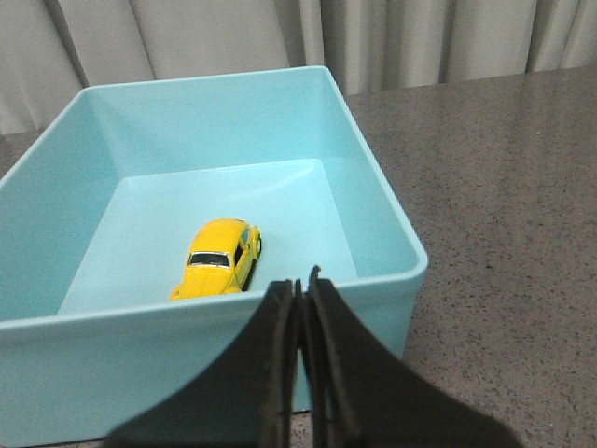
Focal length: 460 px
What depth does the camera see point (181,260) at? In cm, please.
37.3 cm or so.
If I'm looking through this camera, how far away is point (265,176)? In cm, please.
47.9 cm, roughly.
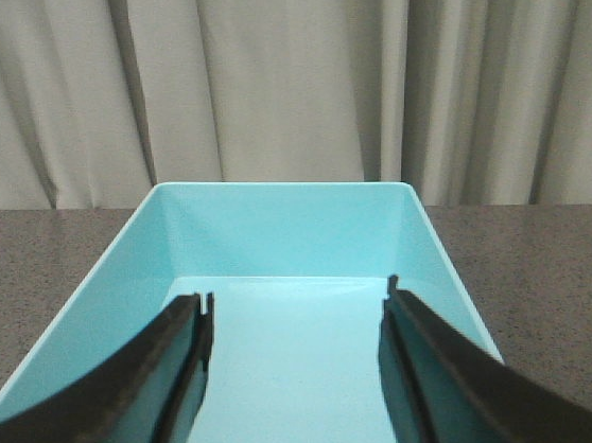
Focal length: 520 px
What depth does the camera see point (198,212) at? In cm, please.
49.6 cm or so.
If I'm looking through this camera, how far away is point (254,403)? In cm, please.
37.5 cm, roughly.
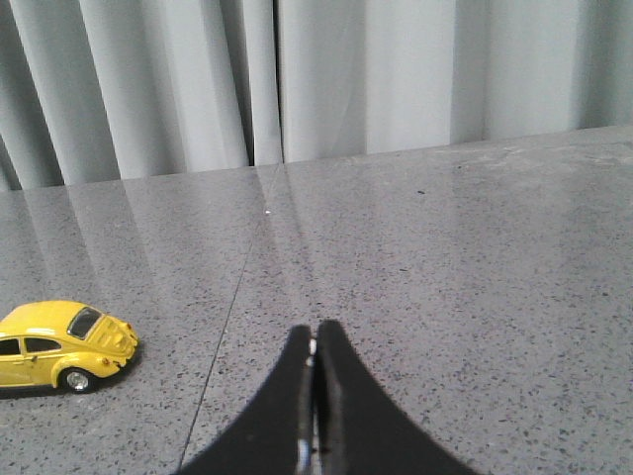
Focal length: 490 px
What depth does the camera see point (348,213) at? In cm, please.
48.0 cm or so.
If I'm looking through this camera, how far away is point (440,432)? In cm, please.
21.6 cm, roughly.
